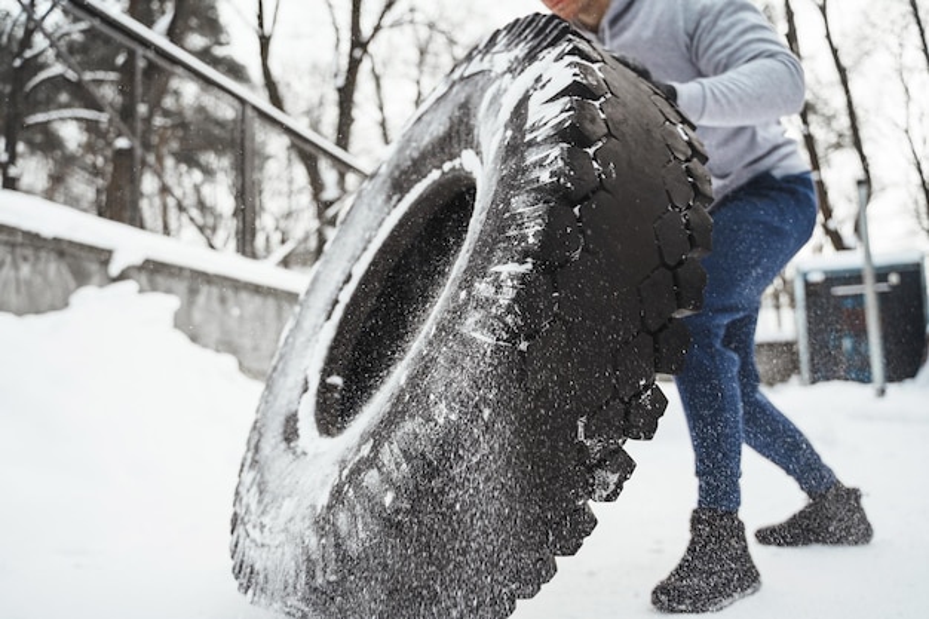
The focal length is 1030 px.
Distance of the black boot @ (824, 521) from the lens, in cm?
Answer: 294.2
